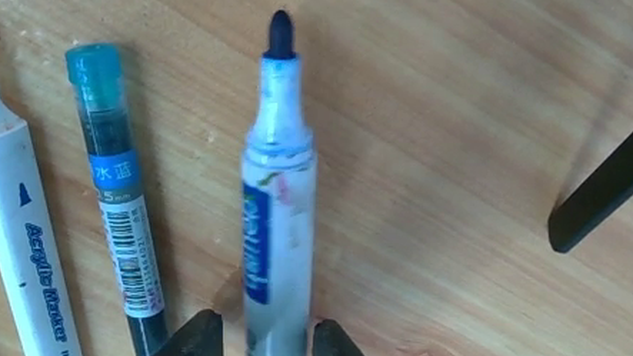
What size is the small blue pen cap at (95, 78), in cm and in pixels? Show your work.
Physical span ≈ 1.2 cm
Endpoints: (91, 45), (100, 110)
Apparent span = √((100 - 91)² + (110 - 45)²) = 66 px
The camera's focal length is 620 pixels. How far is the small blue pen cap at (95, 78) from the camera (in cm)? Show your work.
Depth = focal length × physical span / apparent span = 620 × 1.2 / 66 = 11.3 cm
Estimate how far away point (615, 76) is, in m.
0.125
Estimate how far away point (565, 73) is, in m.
0.124
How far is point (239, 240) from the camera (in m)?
0.143
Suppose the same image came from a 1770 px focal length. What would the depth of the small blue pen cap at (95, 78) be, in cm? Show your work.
Depth = focal length × physical span / apparent span = 1770 × 1.2 / 66 = 32.2 cm
